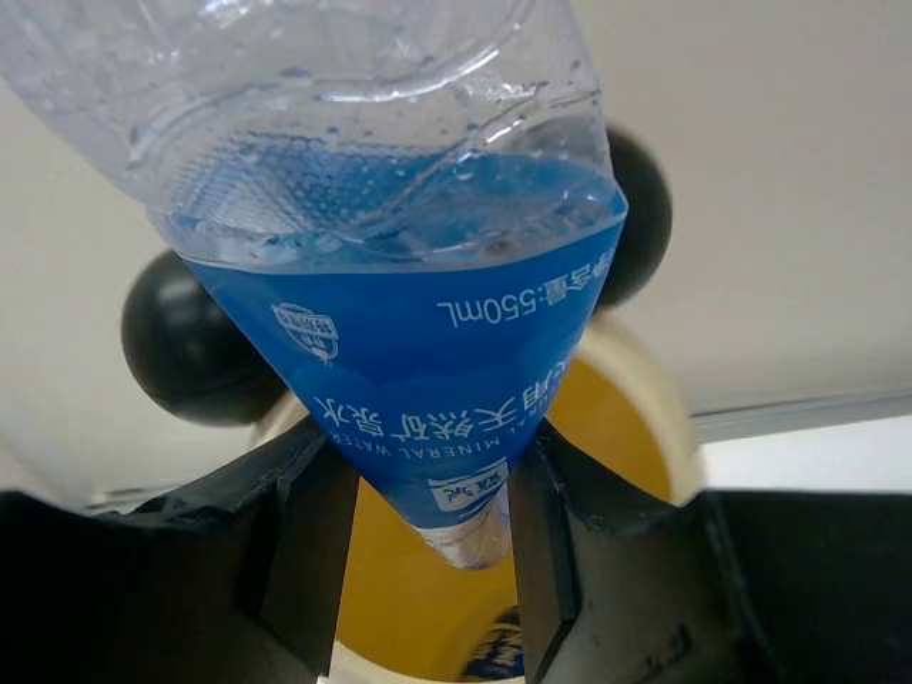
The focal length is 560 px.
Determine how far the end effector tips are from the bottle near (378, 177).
3.2 inches.
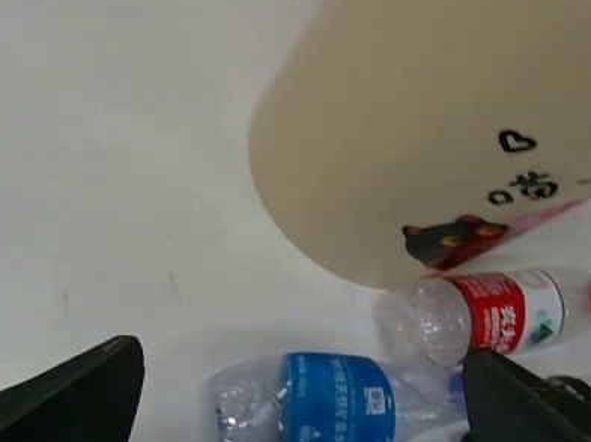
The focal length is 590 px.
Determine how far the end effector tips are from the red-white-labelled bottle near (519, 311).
11.7 inches.
